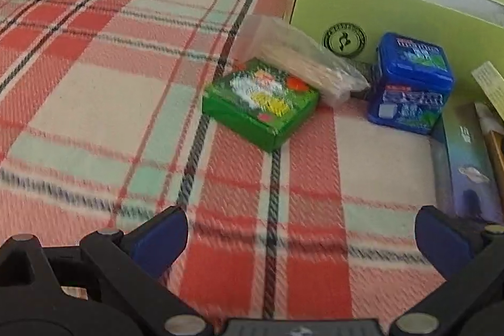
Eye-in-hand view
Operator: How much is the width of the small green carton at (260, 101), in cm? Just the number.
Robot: 6.2
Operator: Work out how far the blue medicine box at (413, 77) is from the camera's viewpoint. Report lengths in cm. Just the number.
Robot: 26.9
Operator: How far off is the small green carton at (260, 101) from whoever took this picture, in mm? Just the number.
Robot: 255
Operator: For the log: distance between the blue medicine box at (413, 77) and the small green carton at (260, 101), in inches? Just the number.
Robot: 4.3
